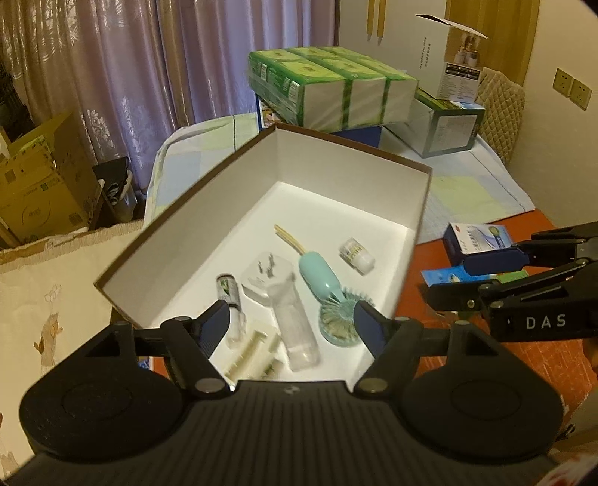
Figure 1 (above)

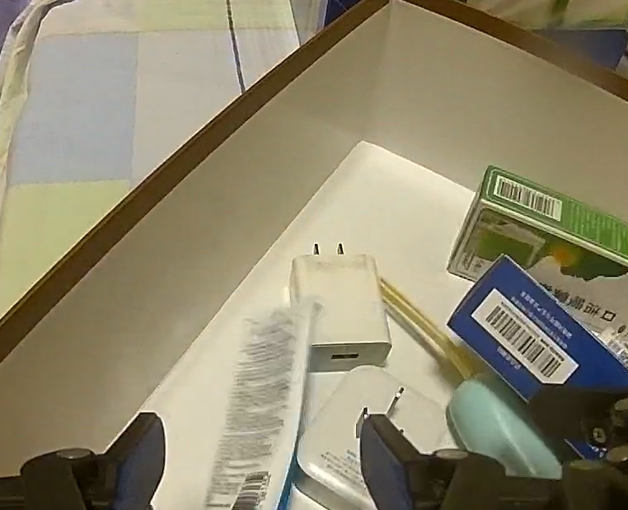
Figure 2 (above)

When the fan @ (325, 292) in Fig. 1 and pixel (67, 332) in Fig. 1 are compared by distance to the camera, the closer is the fan @ (325, 292) in Fig. 1.
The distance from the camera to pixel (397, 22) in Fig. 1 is 71 cm.
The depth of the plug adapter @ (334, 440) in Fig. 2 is 24 cm.
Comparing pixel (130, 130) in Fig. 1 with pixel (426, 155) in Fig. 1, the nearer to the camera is pixel (426, 155) in Fig. 1.
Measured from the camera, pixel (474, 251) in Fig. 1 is 34 cm away.
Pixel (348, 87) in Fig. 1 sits 38 cm from the camera.
